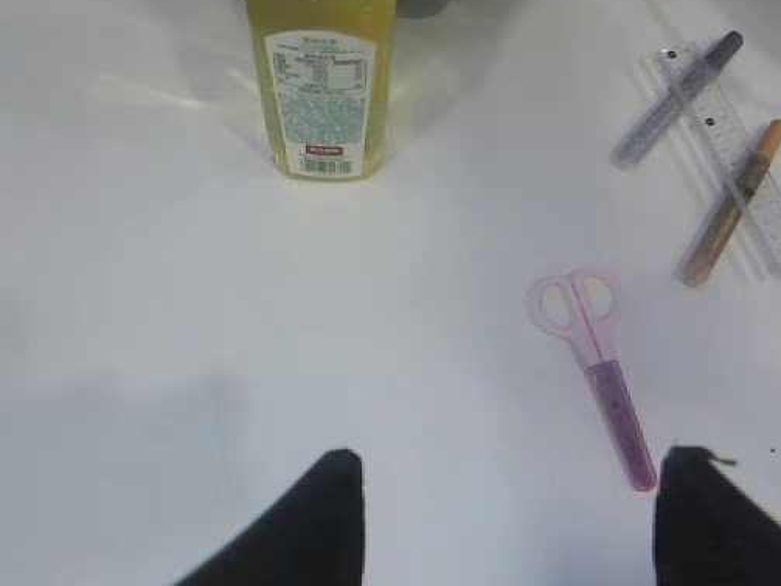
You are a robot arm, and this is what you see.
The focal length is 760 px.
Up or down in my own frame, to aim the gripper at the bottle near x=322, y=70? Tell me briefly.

Go up.

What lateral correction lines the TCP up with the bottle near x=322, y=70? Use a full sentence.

Compared with the fingertips, the bottle near x=322, y=70 sits off to the side by 78 millimetres to the left.

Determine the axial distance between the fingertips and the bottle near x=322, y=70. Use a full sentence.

The approach-axis offset between the TCP and the bottle near x=322, y=70 is 236 millimetres.

